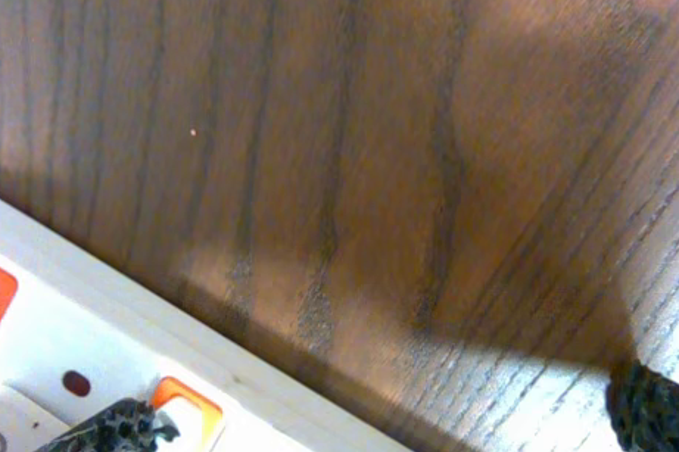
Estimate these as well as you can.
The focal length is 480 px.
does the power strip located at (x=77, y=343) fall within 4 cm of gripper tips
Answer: no
